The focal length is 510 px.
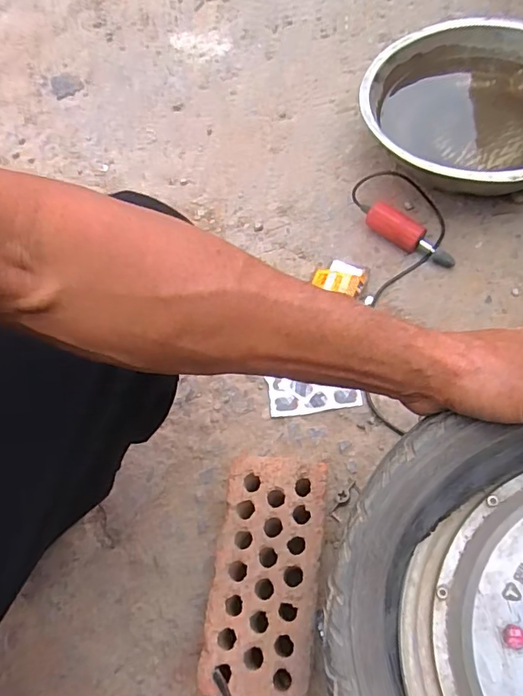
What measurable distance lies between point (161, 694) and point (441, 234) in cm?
73.5

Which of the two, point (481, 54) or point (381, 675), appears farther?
point (481, 54)

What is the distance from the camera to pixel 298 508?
1.750 feet

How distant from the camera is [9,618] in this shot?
23.75 inches

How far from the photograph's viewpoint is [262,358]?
0.307 m

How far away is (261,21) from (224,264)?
1073mm

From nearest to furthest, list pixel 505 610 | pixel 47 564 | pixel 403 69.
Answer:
pixel 505 610, pixel 47 564, pixel 403 69

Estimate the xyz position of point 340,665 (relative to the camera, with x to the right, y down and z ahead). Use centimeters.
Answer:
(4.9, 19.7, 29.7)

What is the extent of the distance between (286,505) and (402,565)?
23.9 cm

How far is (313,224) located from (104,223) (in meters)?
0.612

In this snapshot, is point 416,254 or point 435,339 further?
point 416,254

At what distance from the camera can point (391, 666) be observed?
299mm

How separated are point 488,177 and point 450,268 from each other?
13.7 centimetres

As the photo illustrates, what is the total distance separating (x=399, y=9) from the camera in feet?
3.731

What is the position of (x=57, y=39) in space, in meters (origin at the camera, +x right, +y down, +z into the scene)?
(-0.418, -0.639, 1.160)

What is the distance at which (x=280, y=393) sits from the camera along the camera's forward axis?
69.4cm

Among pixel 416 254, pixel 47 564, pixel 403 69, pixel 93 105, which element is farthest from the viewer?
pixel 93 105

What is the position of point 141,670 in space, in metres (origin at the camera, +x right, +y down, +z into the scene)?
(-0.133, 0.363, 0.564)

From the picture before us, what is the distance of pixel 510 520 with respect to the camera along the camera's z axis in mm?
301

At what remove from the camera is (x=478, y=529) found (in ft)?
1.029

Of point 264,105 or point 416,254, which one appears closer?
point 416,254

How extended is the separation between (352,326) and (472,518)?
0.506ft

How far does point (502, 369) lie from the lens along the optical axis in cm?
29.3
